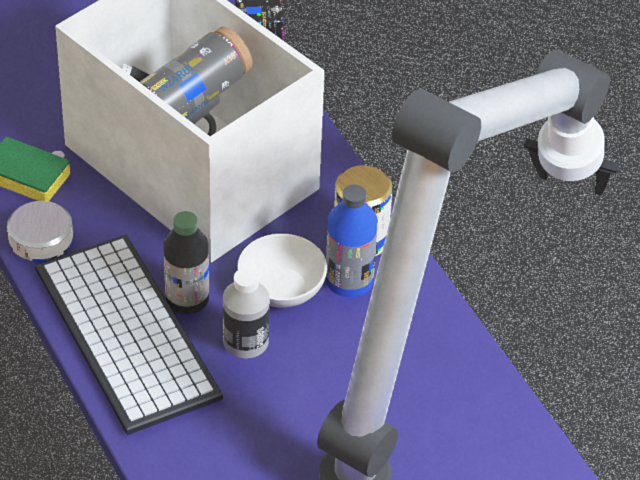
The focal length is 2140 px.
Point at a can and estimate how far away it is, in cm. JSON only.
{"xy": [40, 231], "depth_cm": 280.6}
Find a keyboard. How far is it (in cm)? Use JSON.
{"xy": [128, 334], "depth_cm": 271.5}
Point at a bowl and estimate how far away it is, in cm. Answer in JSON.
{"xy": [286, 267], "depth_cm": 281.5}
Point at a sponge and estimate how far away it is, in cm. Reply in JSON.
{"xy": [31, 170], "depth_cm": 289.1}
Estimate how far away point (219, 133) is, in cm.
267.7
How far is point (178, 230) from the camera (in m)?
2.669
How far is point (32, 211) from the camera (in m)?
2.830
